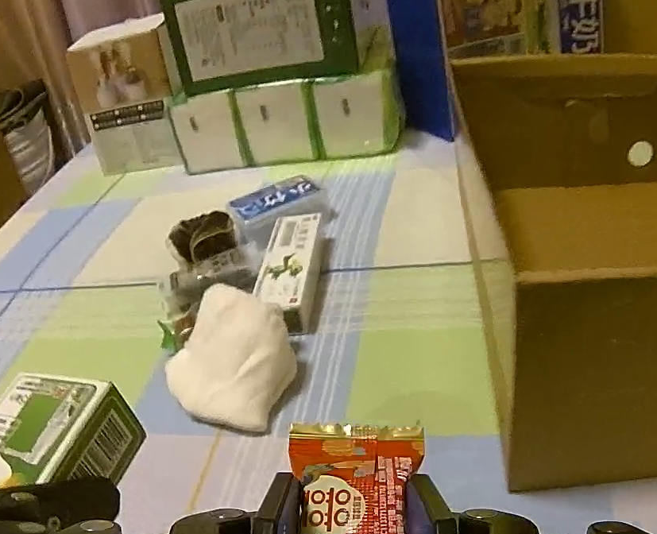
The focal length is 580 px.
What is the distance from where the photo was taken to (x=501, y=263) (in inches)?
9.56

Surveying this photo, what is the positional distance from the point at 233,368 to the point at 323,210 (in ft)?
0.753

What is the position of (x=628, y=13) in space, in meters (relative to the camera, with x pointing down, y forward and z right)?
(-0.378, 0.721, 0.419)

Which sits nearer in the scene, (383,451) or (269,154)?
(383,451)

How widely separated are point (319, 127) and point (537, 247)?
0.969 feet

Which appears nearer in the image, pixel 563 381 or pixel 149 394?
pixel 563 381

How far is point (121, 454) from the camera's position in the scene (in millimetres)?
204

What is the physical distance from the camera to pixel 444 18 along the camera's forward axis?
1.924 ft

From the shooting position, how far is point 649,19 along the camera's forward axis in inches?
28.30

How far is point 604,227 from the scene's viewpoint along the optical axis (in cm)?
46.9

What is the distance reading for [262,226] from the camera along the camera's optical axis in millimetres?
524

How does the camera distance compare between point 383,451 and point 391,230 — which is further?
point 391,230

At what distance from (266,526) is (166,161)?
0.700 m

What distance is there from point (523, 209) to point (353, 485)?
421 millimetres

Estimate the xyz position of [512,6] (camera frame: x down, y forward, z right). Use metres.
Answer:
(-0.305, 0.617, 0.205)

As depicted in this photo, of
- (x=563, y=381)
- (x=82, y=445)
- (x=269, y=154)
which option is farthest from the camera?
(x=269, y=154)

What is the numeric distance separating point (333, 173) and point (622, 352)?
458mm

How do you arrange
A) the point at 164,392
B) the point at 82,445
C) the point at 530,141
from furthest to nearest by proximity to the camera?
1. the point at 530,141
2. the point at 164,392
3. the point at 82,445

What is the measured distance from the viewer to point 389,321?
16.47 inches

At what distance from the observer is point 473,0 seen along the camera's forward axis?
23.35 inches

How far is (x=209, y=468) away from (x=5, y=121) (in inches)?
60.82

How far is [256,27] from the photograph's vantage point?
60.2cm

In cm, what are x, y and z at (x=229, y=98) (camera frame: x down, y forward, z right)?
(-19.2, 64.7, -11.0)
